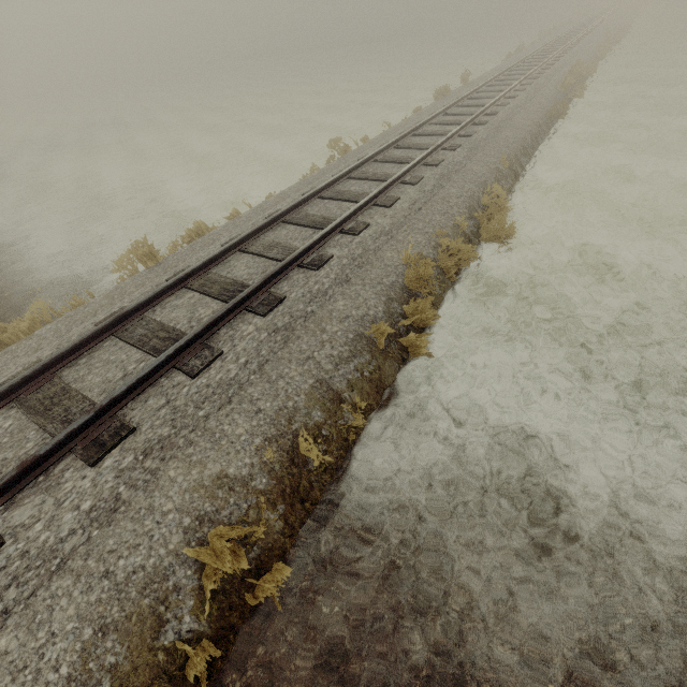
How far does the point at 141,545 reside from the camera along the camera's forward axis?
322 cm

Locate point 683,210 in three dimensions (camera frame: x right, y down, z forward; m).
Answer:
(8.41, -3.28, 8.51)

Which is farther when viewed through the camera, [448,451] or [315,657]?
[448,451]

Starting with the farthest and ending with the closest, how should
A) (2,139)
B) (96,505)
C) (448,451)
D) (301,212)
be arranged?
(2,139) > (301,212) > (448,451) > (96,505)

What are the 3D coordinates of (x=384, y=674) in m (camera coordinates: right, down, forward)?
(0.34, 2.75, 2.85)

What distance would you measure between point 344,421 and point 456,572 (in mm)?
1957

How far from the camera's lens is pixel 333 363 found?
472 centimetres

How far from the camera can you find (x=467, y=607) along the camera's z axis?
10.3 feet

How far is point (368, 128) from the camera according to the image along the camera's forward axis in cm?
1870

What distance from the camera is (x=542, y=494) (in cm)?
381

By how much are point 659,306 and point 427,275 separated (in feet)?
13.8

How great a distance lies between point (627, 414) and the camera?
175 inches

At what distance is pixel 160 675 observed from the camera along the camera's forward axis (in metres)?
2.78

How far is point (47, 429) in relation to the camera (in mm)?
4102

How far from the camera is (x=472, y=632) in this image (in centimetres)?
299

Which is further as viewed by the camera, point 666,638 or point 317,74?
point 317,74

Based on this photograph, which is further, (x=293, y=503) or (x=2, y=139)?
(x=2, y=139)

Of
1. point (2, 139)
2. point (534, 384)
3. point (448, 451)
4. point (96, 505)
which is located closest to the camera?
point (96, 505)

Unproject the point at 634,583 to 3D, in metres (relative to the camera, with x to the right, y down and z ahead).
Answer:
(2.67, 2.20, 3.15)

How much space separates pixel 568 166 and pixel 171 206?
1379 cm

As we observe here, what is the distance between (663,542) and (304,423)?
382 centimetres
